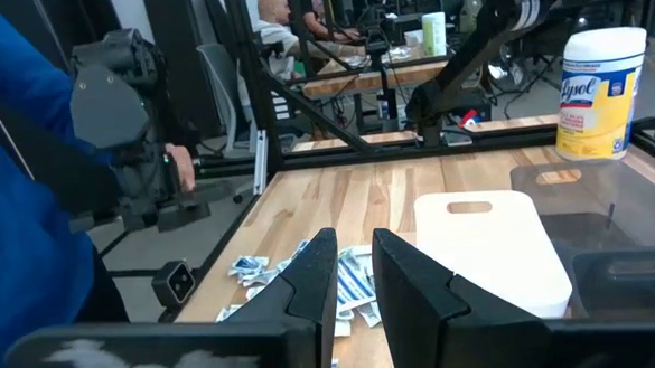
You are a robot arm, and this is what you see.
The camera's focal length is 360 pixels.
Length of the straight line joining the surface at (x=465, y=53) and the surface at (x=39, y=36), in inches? Around 110.7in
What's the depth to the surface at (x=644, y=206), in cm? Around 43.4cm
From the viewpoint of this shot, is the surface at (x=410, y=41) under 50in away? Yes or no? No
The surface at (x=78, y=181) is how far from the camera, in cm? Around 262.3cm
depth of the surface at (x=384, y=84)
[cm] Around 173.8cm
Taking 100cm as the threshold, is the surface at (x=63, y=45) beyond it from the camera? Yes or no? Yes
